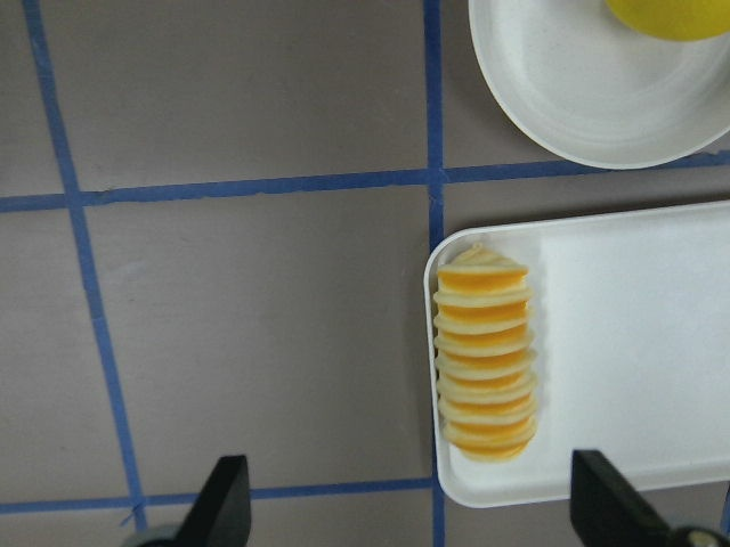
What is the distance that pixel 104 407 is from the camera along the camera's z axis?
1.292ft

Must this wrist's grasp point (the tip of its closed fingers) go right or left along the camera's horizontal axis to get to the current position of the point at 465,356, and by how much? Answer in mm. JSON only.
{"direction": "right", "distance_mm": 52}

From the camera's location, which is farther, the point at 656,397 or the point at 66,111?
the point at 656,397

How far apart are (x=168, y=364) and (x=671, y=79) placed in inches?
15.19

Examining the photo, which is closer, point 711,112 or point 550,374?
point 711,112

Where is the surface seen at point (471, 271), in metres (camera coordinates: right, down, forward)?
(0.065, -0.001, 0.330)

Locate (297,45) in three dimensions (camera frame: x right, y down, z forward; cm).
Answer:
(-4.3, -13.9, 32.2)

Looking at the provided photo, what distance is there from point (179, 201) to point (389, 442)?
234 millimetres

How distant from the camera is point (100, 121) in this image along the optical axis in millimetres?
333

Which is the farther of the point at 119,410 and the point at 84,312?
the point at 119,410

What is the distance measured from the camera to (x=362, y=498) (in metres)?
0.423

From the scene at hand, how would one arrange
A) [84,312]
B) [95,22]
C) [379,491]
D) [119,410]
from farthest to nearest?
[379,491]
[119,410]
[84,312]
[95,22]

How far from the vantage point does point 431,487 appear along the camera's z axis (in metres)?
0.421

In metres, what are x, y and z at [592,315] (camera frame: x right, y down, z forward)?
(0.160, 0.030, 0.378)

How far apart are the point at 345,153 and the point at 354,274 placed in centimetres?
8.2

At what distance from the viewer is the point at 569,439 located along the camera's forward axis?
408mm

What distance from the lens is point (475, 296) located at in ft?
1.087

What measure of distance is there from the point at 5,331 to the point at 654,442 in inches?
19.26

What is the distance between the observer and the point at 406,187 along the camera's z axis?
35.0 centimetres

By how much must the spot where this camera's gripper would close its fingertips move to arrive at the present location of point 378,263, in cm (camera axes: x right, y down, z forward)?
(-0.4, -6.4, 20.5)

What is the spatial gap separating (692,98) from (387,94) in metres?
0.190

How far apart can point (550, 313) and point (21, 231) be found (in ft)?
1.202

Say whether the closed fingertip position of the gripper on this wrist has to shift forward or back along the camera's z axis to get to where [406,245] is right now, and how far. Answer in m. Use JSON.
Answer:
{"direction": "forward", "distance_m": 0.202}

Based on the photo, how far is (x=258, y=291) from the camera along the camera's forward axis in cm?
36.9

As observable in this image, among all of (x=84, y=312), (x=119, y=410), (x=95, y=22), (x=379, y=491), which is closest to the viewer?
(x=95, y=22)

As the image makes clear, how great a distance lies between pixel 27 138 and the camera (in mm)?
335

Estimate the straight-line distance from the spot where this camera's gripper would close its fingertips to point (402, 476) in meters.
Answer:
0.278
